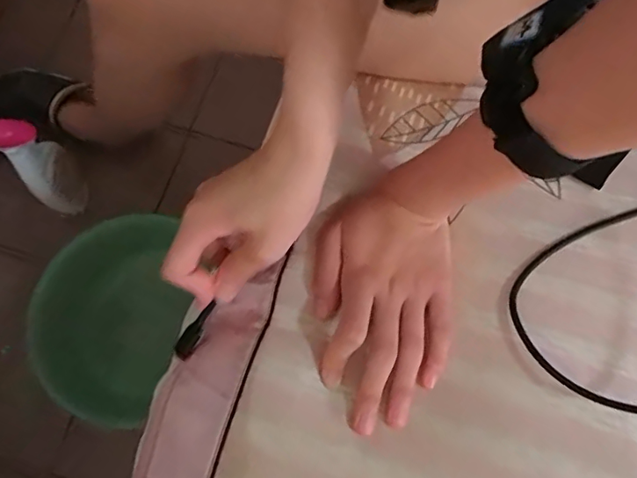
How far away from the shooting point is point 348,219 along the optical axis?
0.359m

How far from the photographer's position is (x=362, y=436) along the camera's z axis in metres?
0.324

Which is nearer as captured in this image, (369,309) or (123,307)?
(369,309)

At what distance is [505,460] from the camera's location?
0.319 meters

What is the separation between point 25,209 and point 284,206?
31.30 inches

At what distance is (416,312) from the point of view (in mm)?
345

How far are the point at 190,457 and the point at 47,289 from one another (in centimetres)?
48.8

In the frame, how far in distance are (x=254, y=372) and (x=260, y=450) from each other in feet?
0.155

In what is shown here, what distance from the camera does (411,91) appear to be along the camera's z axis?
16.62 inches

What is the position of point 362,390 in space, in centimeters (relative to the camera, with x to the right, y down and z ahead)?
(2.8, 9.8, 32.9)

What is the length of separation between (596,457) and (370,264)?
0.185m

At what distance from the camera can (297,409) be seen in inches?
12.96

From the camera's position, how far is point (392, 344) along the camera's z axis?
13.06 inches

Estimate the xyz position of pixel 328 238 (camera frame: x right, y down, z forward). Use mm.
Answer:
(7, 0, 362)

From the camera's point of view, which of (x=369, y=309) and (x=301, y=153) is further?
(x=369, y=309)

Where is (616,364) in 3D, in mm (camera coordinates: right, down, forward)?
(199, 84, 340)

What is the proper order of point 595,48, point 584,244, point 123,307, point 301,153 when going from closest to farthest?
point 595,48, point 301,153, point 584,244, point 123,307

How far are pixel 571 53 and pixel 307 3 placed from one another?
131 millimetres

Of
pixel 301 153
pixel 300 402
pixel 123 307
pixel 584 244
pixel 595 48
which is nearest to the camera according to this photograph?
pixel 595 48

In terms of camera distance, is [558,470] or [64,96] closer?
[558,470]

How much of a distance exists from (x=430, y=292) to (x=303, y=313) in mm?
89

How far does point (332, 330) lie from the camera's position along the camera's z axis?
347 mm

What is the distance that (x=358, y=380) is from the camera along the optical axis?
1.094ft
